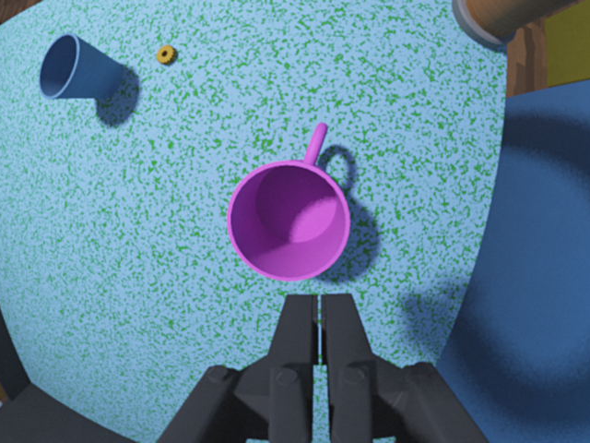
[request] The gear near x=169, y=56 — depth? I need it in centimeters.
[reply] 25.9
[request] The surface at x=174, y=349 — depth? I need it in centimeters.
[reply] 35.8
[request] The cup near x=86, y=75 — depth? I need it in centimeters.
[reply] 20.8
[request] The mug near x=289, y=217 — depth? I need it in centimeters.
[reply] 29.7
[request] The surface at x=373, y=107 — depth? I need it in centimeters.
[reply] 26.8
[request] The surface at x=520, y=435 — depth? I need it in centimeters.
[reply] 31.8
